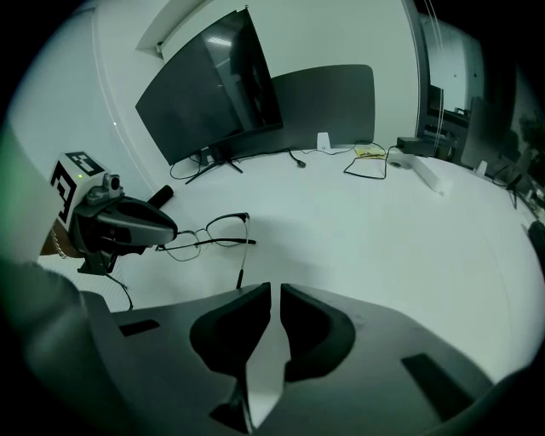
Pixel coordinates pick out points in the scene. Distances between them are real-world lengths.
Give an estimate of the distance between the spot at pixel (x=274, y=190) and the spot at pixel (x=274, y=328). -> 23.6 cm
Now determine: the spot at pixel (x=259, y=106) or the spot at pixel (x=243, y=265), which is farther from the camera? -> The spot at pixel (x=259, y=106)
How far away from the viewer does the spot at pixel (x=274, y=328) sit? -> 9.8 cm
